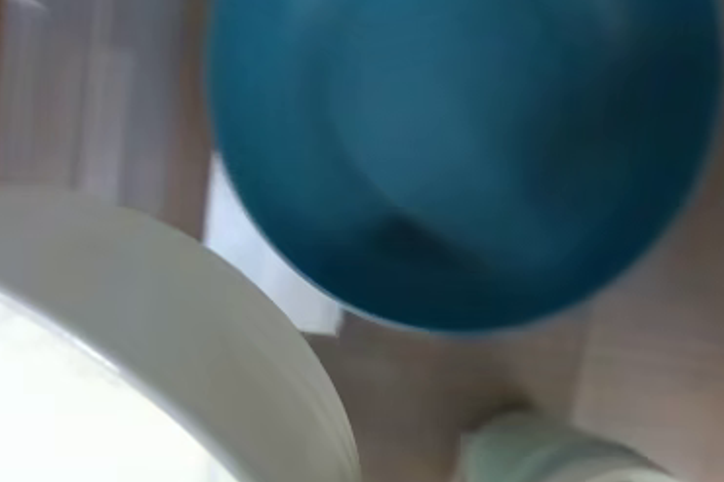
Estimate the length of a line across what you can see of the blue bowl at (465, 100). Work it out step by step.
Real size ≈ 20.3 cm
Opposite edges: (219, 144), (709, 144)
Apparent size = 709 − 219 = 490 px
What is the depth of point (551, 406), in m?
0.345
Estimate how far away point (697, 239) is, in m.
0.343
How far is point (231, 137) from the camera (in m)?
0.264
